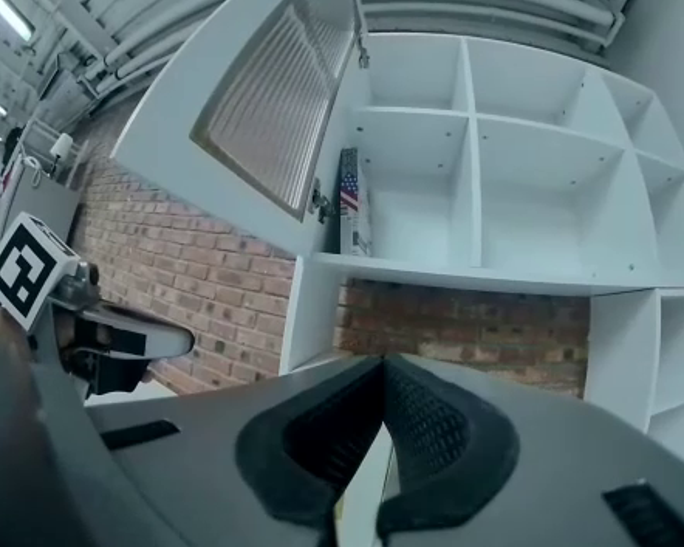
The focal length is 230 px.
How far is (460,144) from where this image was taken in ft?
1.399

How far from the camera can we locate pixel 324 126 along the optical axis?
36.7 centimetres

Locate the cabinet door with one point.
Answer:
(274, 95)

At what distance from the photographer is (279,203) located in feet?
1.006

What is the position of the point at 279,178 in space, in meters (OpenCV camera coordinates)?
(-0.086, -0.122, 0.295)

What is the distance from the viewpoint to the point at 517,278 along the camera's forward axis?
30.1 cm

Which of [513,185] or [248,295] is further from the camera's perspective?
[248,295]

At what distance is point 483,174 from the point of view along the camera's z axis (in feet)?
1.701

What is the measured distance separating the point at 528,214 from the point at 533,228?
4.3 cm

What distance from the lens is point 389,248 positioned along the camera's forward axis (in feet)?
1.956

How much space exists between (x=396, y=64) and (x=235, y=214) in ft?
2.130

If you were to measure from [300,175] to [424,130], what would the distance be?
29.4cm

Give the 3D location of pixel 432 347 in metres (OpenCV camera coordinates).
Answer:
(0.239, 0.209, 0.602)

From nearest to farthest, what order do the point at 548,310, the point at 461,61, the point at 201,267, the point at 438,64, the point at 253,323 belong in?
the point at 461,61 < the point at 438,64 < the point at 548,310 < the point at 253,323 < the point at 201,267

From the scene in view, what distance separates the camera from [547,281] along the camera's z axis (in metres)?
0.288

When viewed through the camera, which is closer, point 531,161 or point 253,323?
point 531,161

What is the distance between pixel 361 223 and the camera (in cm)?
47.9

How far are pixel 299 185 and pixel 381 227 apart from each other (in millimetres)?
318
